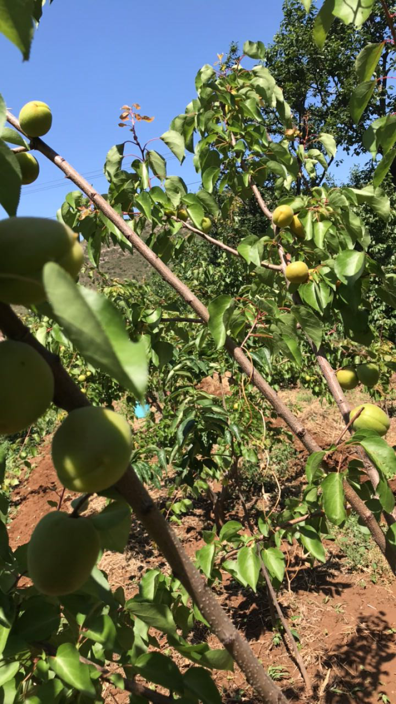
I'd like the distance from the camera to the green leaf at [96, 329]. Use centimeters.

22.4 centimeters

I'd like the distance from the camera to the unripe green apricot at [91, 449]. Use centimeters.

29.2 centimeters

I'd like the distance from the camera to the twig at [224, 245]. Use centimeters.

91.5 centimeters

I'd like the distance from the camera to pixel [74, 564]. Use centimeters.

33.6 centimeters

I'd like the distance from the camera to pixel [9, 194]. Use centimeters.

33.6 centimeters

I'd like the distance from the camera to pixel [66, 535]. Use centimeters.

33.4 centimeters

